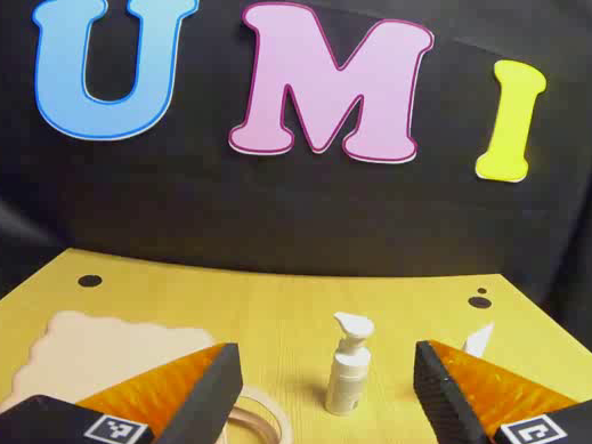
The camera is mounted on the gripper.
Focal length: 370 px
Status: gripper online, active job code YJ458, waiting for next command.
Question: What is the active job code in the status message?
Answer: The active job code is YJ458.

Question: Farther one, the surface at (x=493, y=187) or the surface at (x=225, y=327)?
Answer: The surface at (x=493, y=187)

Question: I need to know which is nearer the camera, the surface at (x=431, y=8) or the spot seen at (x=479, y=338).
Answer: The spot seen at (x=479, y=338)

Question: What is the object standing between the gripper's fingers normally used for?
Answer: Dispensing liquid by pumping

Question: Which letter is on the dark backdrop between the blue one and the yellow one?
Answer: The pink M

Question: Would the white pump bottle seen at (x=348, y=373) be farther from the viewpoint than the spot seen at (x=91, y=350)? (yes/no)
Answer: Yes

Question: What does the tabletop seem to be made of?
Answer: Wood, or a wood-look laminate

